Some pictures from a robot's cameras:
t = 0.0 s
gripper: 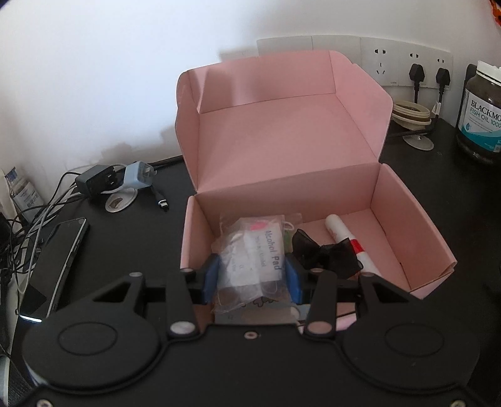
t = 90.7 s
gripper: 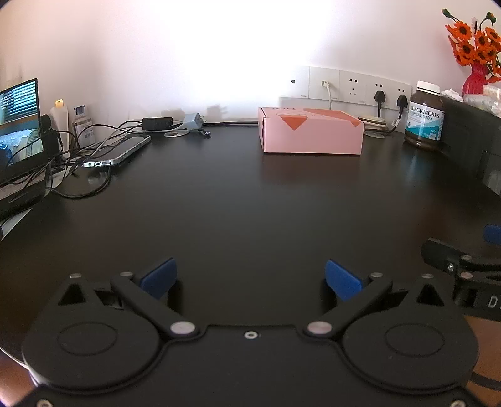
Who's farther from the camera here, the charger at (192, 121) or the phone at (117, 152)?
the charger
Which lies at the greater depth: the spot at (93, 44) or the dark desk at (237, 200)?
the spot at (93, 44)
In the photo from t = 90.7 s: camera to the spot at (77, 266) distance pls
15.2 cm
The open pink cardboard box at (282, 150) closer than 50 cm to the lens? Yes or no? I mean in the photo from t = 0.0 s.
yes
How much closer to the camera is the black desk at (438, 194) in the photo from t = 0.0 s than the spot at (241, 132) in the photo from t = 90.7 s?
27.5 cm
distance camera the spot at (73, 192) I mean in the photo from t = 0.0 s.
35.4 cm
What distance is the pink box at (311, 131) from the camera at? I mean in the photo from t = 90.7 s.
35.0 cm
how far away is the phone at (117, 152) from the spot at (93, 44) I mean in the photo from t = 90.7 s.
44.9 cm
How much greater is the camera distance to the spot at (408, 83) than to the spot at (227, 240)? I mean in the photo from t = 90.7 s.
33.2 cm
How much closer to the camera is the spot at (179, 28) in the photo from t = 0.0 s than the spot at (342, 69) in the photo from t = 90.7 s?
26.4 cm
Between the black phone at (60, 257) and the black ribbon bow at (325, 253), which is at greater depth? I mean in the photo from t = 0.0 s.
the black phone
